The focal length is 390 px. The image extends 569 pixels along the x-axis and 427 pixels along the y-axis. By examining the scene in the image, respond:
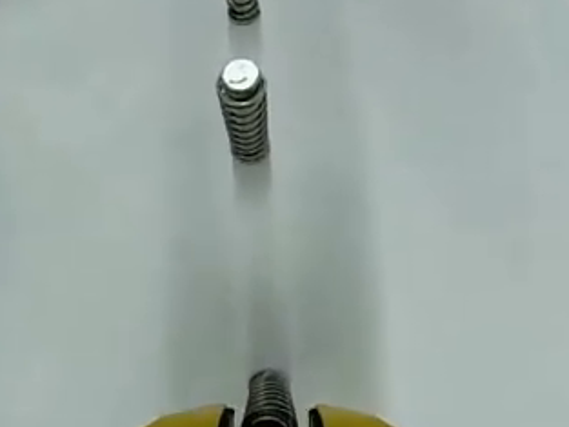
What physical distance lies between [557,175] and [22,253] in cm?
27.9

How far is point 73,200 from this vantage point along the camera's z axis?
160mm

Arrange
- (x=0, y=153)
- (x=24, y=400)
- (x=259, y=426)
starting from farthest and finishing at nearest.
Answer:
1. (x=0, y=153)
2. (x=24, y=400)
3. (x=259, y=426)

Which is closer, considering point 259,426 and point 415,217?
point 259,426

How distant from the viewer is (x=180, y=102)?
0.172m

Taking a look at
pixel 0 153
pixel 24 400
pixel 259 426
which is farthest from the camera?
pixel 0 153

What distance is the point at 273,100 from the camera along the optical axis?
0.174 metres

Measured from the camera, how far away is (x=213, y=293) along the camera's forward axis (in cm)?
15.3

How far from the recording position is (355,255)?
6.26 inches

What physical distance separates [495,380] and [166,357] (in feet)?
0.492

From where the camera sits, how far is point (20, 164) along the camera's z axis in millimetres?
163

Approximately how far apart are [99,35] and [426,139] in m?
0.182

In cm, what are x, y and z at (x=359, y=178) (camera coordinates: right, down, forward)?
(3.3, -1.5, 16.7)

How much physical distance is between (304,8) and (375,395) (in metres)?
0.194

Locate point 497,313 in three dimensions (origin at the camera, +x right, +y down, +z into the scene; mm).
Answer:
(100, 44, 156)

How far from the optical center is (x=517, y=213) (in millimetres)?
167

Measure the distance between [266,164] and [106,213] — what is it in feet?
0.245

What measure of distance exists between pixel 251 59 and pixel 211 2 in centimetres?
4.8

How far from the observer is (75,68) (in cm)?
17.6

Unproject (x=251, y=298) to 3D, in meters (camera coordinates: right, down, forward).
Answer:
(-0.013, 0.035, 0.153)

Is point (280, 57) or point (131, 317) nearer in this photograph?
point (131, 317)

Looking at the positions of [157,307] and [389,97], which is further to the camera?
[389,97]

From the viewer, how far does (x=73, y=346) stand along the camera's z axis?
0.475 feet
